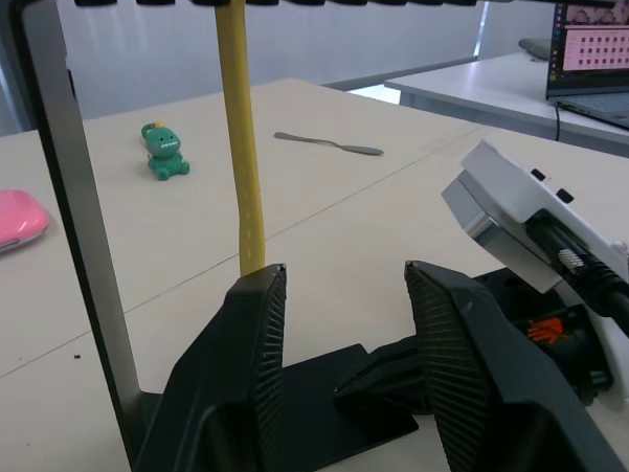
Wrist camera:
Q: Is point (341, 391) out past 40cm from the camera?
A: no
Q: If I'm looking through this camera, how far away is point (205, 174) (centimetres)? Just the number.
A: 42.7
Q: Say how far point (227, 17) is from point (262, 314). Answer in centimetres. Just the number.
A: 6.4
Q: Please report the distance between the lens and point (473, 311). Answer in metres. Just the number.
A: 0.070
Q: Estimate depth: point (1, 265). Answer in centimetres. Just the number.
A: 28.3
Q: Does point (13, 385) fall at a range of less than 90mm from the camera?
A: no
